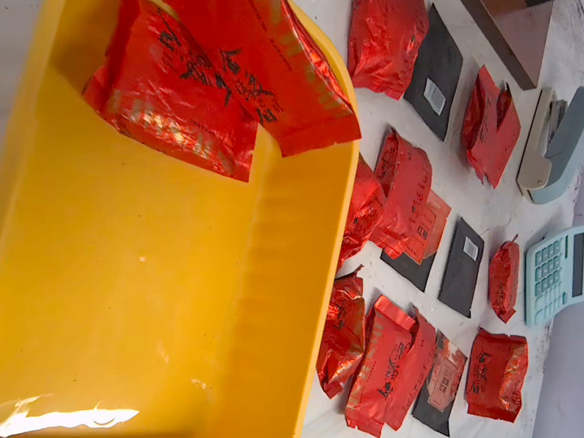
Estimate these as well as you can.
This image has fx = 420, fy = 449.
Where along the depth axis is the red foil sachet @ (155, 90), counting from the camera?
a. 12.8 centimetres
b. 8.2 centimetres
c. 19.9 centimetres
c
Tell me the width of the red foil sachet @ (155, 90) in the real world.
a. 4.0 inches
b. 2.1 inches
b
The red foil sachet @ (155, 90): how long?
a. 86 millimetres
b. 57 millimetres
a
